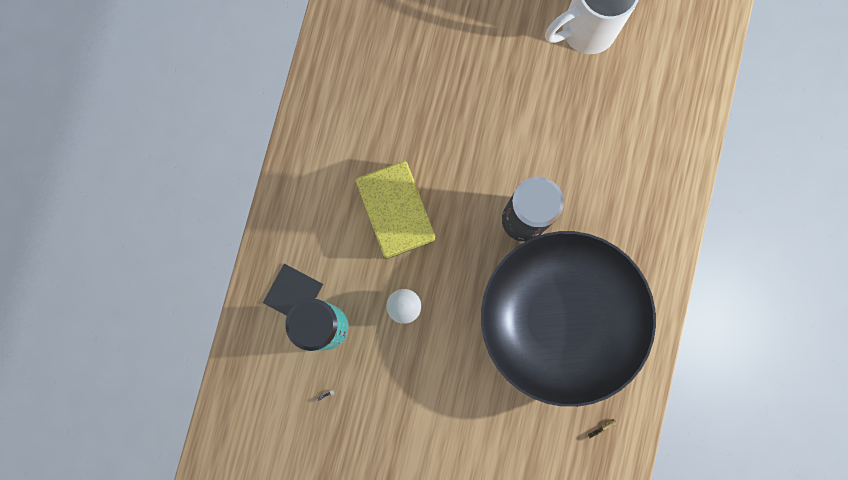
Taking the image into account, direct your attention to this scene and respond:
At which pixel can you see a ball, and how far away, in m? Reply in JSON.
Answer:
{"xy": [403, 306], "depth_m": 0.953}

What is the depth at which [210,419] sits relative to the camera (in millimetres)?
978

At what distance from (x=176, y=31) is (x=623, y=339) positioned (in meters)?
1.400

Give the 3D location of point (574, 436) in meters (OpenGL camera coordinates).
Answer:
(0.173, -0.226, -0.975)

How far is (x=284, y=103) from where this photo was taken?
3.357 feet

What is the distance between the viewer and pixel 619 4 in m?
0.995

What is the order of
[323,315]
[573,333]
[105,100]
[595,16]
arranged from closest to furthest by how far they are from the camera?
[323,315], [595,16], [573,333], [105,100]

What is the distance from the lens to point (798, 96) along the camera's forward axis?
6.345 ft

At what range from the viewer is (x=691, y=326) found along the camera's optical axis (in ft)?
6.138

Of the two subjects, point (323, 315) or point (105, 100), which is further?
point (105, 100)

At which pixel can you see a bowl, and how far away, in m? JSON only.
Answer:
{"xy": [568, 318], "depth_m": 0.987}

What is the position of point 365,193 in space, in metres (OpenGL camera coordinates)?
(-0.067, 0.054, -0.978)

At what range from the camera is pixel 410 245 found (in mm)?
971

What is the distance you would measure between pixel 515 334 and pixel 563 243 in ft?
0.390

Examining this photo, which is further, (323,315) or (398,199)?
(398,199)

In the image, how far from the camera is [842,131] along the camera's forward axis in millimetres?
1924

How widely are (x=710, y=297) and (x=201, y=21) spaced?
1.312 metres

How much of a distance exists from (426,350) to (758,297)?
1157mm

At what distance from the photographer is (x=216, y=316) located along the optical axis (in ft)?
6.151
